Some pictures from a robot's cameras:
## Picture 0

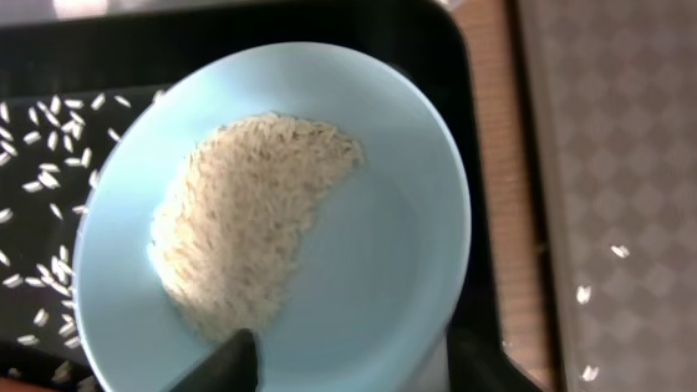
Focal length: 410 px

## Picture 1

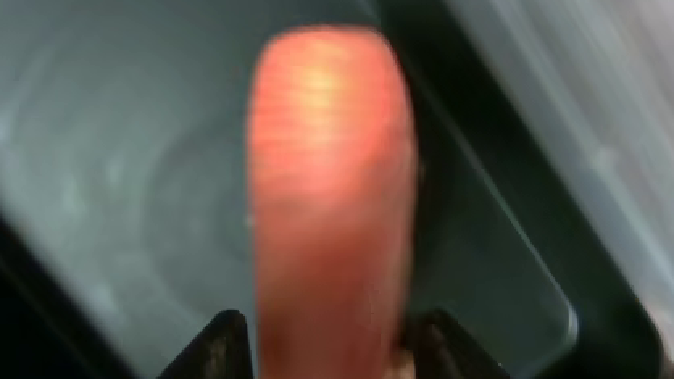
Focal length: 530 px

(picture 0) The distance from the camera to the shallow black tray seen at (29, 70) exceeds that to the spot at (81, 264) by four centimetres.
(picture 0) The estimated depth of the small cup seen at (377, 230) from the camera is fifteen centimetres.
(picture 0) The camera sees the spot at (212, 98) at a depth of fourteen centimetres.
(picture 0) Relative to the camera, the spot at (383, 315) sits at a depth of fourteen centimetres.
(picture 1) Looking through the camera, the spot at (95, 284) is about twenty centimetres away.
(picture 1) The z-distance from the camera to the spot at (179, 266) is twenty centimetres.
